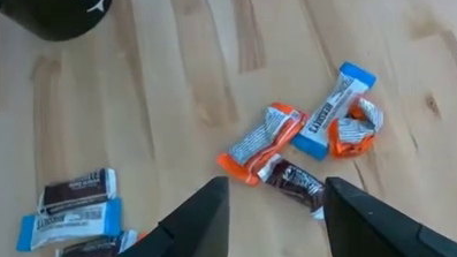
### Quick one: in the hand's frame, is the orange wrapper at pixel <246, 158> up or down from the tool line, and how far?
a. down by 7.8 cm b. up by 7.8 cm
a

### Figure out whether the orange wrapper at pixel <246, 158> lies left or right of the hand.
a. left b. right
a

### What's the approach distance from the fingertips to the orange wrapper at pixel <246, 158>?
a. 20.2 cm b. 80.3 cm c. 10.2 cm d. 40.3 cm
a

